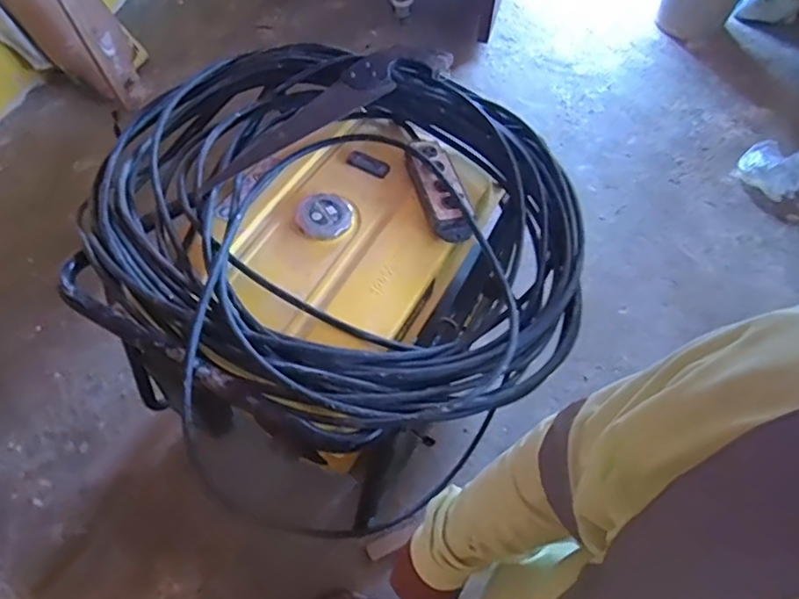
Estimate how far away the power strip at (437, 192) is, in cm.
100.7
